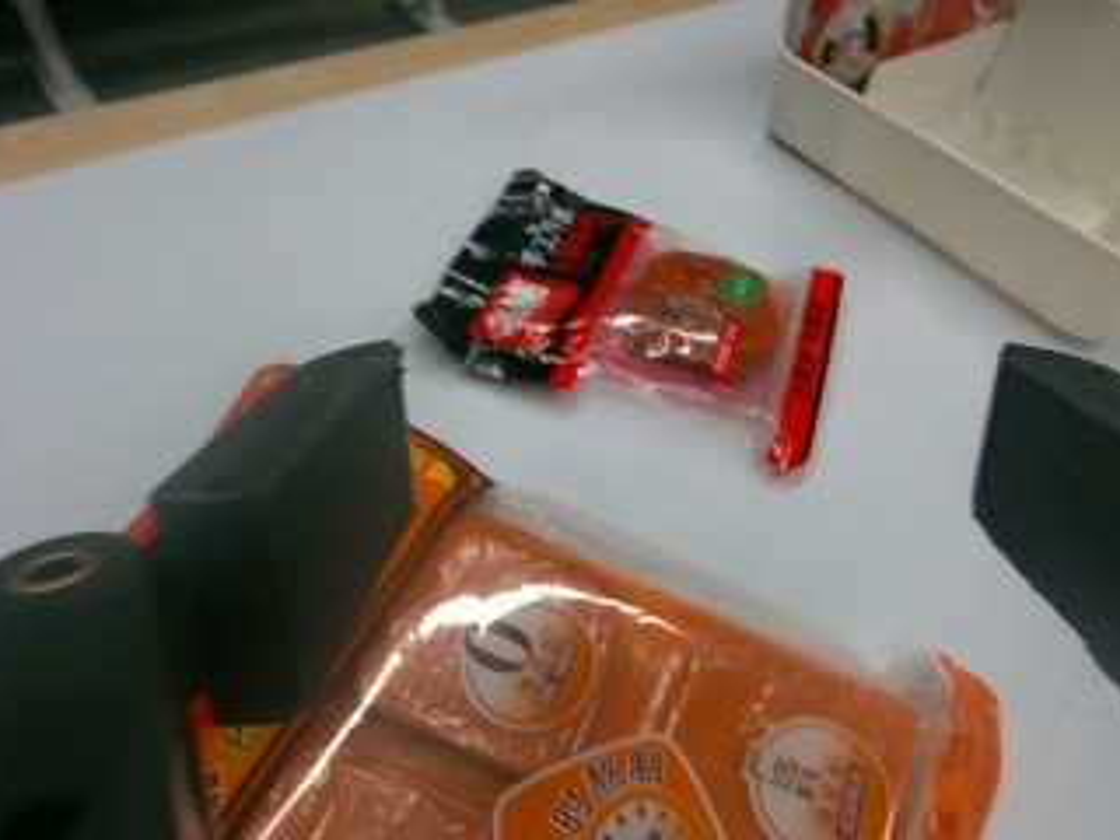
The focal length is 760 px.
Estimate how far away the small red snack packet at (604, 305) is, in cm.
30.4
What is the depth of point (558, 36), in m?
0.47
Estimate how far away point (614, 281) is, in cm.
30.5
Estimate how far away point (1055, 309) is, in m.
0.34
